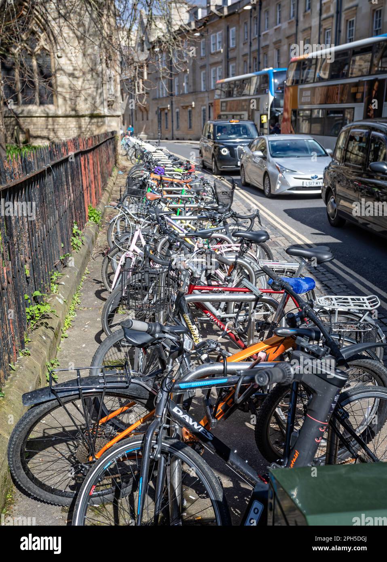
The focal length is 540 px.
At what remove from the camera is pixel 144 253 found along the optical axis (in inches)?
201

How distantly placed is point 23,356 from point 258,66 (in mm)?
49129

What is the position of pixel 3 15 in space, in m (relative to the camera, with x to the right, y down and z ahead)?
(-4.91, -6.84, 14.04)

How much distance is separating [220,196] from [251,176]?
8.76 metres

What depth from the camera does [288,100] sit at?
23.7 meters

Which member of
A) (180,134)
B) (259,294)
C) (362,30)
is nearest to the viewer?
(259,294)

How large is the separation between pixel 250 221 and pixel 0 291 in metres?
4.26

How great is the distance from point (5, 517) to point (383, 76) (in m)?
16.8

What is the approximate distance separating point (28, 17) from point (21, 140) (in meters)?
9.29

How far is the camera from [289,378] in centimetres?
226

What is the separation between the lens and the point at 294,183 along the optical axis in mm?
14375

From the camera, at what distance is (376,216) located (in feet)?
29.3

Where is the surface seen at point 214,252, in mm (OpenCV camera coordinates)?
(207, -281, 5355)

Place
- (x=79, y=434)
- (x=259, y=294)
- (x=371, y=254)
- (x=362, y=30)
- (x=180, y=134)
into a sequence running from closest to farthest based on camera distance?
1. (x=79, y=434)
2. (x=259, y=294)
3. (x=371, y=254)
4. (x=362, y=30)
5. (x=180, y=134)

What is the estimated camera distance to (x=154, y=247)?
219 inches

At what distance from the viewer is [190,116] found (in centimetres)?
6844

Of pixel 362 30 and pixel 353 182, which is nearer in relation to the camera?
pixel 353 182

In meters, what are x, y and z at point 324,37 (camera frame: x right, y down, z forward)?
(8.95, -16.70, 37.31)

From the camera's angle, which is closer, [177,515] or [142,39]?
[177,515]

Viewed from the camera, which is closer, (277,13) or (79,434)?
(79,434)

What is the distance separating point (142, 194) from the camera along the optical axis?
29.5 ft

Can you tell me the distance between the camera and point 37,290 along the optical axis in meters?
5.33

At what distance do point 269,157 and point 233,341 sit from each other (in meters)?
11.3
